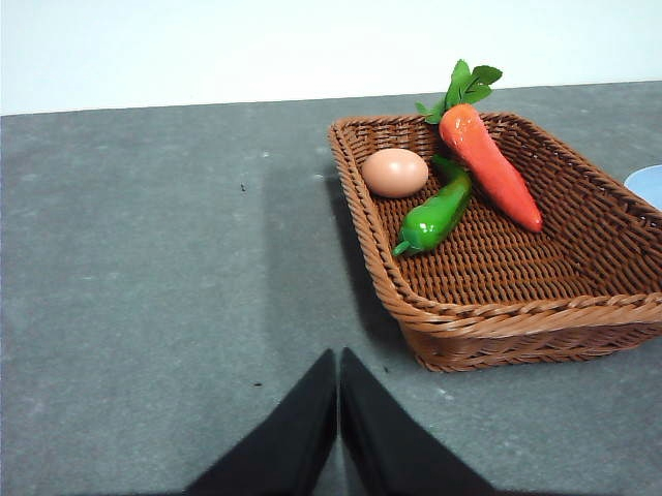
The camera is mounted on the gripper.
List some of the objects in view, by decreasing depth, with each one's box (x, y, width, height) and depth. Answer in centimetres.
orange carrot: [439, 103, 104, 130], 42.0 cm
brown egg: [361, 148, 67, 50], 41.1 cm
green pepper: [392, 155, 80, 101], 33.8 cm
brown wicker basket: [329, 113, 333, 258], 32.0 cm

